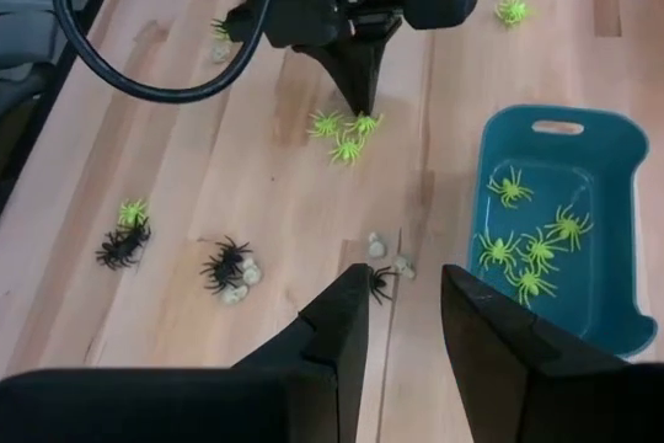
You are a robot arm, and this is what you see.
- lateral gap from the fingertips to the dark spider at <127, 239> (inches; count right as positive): -8.6
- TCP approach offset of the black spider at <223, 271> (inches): 7.1
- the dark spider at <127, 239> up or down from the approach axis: down
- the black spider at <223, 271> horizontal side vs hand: left
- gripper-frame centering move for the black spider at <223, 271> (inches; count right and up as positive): (-5.1, -3.6)
